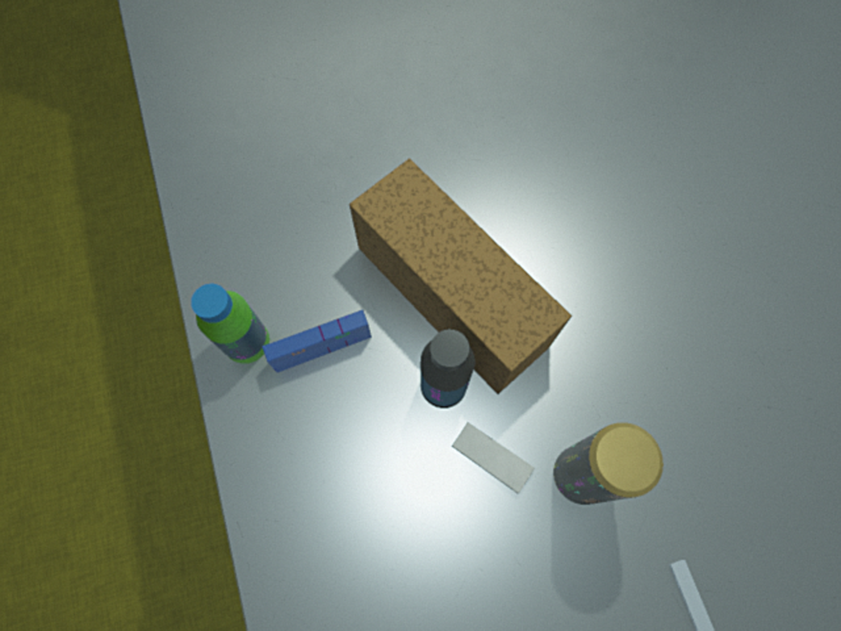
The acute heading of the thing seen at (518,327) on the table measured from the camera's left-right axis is 48°.
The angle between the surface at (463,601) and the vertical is 90°.
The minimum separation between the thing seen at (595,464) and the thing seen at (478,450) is 0.017m.
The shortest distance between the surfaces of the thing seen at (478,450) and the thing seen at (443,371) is 0.019m.
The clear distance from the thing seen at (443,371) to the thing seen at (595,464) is 0.102m.
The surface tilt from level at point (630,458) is 0°.
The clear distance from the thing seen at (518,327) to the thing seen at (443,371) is 0.009m.
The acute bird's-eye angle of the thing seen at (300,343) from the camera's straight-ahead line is 68°.
